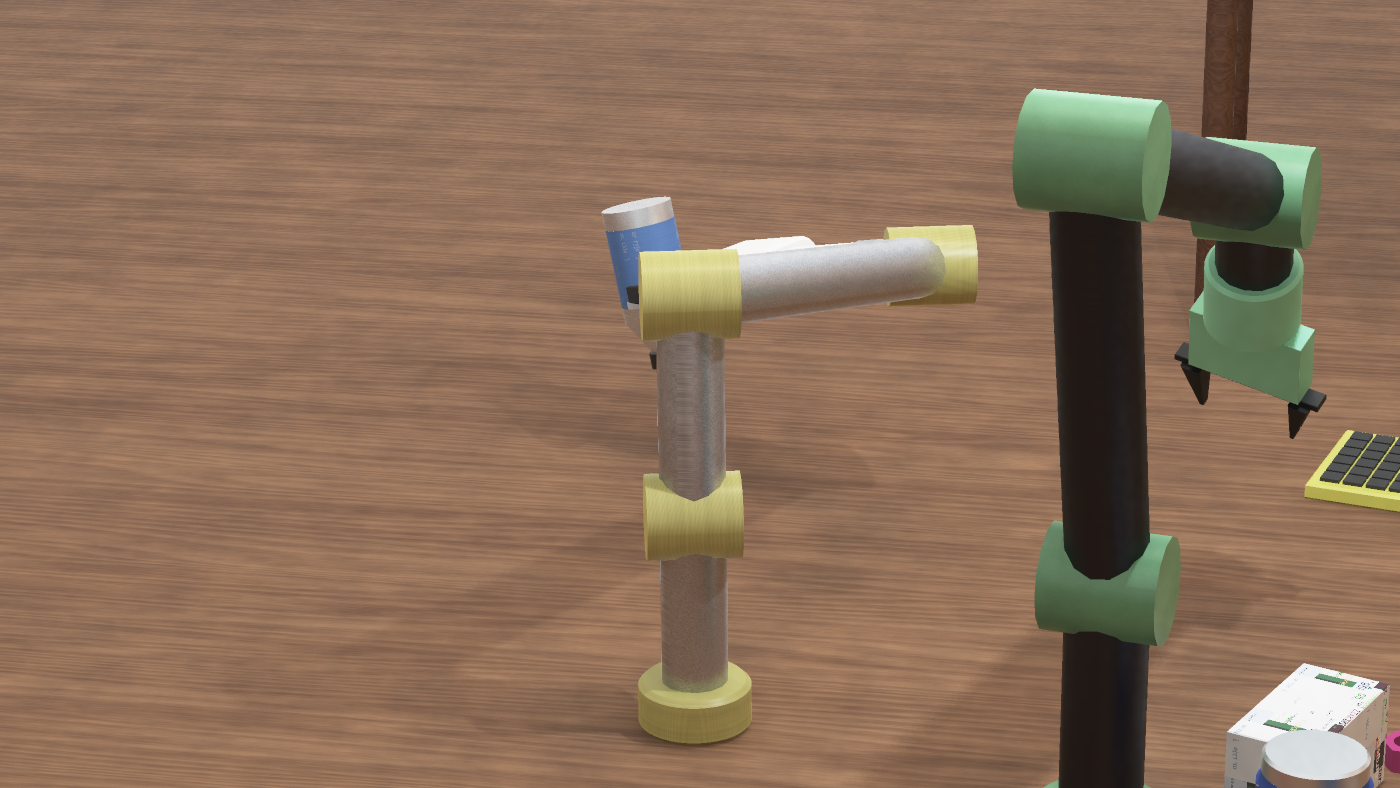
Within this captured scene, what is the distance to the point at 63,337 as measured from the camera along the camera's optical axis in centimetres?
326.4

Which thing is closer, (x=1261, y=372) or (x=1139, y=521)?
(x=1139, y=521)

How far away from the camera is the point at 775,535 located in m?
2.818

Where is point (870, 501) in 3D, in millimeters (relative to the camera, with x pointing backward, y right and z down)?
(-2882, 140, 88)

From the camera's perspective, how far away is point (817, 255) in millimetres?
2536

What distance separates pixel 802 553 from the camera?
9.136ft

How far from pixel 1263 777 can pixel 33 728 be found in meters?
0.891

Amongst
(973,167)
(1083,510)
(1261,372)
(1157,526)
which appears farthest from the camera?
(973,167)

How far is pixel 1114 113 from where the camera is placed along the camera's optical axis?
204.7cm

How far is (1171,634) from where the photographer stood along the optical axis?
8.654 ft

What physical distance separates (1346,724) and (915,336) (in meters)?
0.980

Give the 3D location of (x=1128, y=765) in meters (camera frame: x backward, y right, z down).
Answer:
(-2.275, 0.277, 0.240)

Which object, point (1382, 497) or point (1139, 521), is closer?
point (1139, 521)

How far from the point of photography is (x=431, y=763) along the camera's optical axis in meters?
2.453

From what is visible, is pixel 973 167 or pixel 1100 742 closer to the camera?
pixel 1100 742

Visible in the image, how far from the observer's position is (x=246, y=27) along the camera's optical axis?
4279 mm

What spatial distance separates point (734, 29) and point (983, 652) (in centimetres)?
176.2

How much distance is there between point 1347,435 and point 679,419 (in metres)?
0.795

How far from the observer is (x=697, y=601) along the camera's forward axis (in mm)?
2448

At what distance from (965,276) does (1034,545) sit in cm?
23.9

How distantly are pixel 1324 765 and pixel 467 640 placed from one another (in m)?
0.744

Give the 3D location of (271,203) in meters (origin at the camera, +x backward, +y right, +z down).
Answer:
(-3.633, -0.443, -0.197)

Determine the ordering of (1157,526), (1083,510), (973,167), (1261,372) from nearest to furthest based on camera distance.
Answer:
(1083,510) < (1261,372) < (1157,526) < (973,167)
